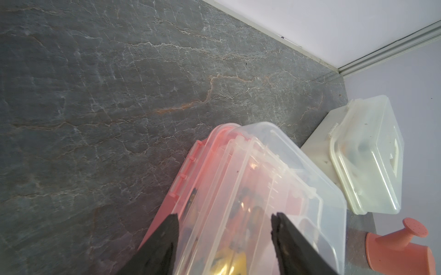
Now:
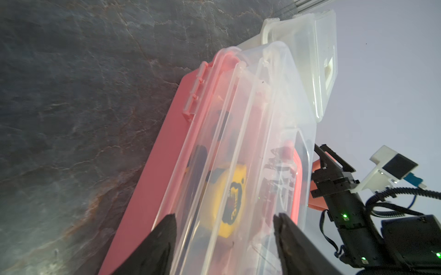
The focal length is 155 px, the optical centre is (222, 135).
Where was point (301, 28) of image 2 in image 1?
[364, 147]
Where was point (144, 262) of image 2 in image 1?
on the gripper
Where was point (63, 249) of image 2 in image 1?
out of view
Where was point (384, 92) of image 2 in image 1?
out of view
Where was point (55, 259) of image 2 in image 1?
out of view
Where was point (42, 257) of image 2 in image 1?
out of view
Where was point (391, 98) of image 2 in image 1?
out of view
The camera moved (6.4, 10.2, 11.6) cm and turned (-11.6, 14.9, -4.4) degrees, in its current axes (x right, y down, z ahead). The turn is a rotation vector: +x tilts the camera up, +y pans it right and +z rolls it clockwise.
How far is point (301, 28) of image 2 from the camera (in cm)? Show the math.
In image 1: (364, 147)
Lens distortion: small, but non-square pixels can throw off triangulation
Depth ≈ 19.4 cm
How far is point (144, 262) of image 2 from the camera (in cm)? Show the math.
In image 1: it moves with the camera, so can't triangulate
Depth ≈ 6.1 cm
